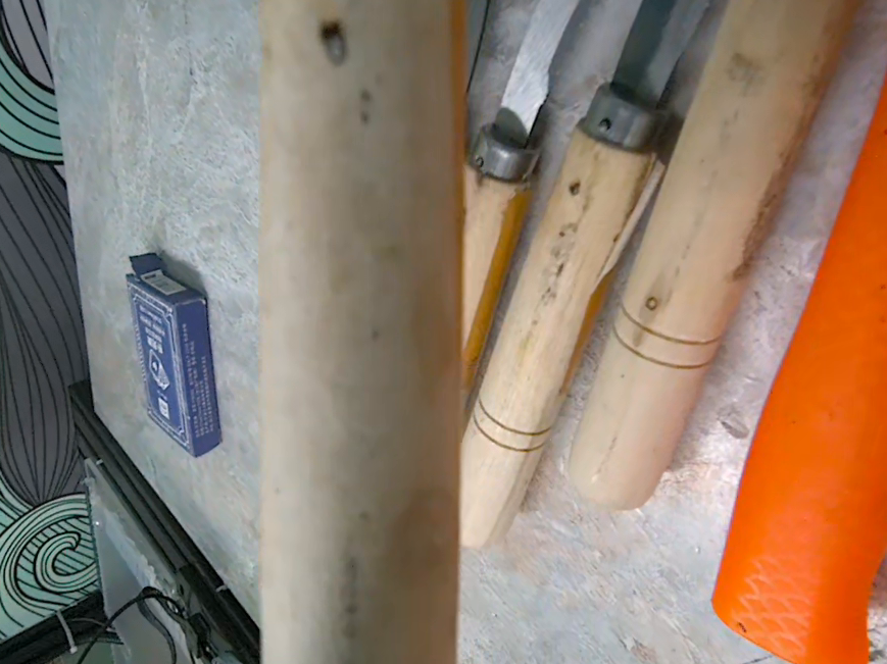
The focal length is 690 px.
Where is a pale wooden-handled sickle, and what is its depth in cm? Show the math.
Position in the image: (359, 357)
Opposite edges: (260, 385), (463, 386)
Size in the image = √((463 - 260)² + (386 - 385)²) = 203 px
True size ≈ 2.0 cm
Distance from the camera = focal length × true size / size in the image = 690 × 2.0 / 203 = 6.8 cm
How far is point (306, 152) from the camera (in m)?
0.06
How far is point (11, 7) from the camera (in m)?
0.46
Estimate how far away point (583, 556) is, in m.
0.22
